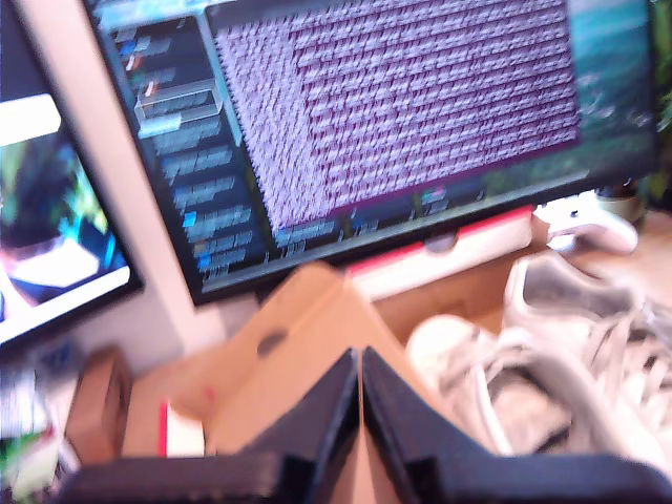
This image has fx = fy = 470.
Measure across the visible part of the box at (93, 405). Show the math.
Physical size ≈ 5.6 cm
Edge pixels: (74, 402), (127, 411)
Apparent size = √((127 - 74)² + (411 - 402)²) = 54 px
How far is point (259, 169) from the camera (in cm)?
45.2
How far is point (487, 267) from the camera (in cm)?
51.0
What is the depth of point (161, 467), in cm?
5.7
